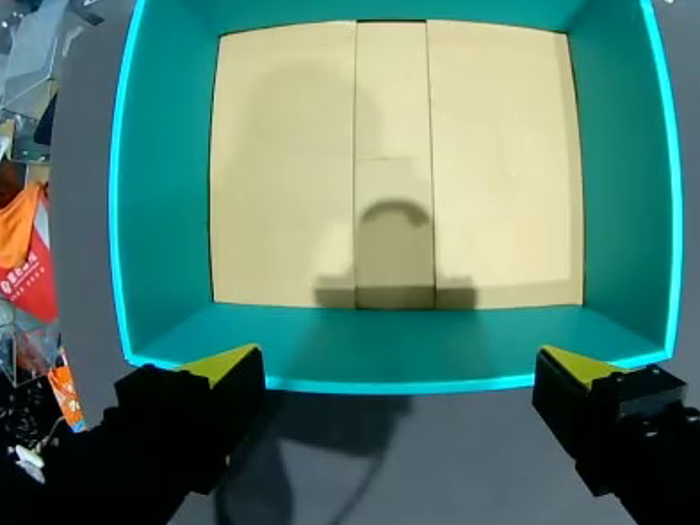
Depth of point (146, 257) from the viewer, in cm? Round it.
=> 26 cm
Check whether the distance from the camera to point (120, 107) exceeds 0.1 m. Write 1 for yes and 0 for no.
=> 1
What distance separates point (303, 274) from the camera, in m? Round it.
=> 0.34 m
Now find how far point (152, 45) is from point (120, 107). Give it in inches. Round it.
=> 2 in
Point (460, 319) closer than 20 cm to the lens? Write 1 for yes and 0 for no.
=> 0
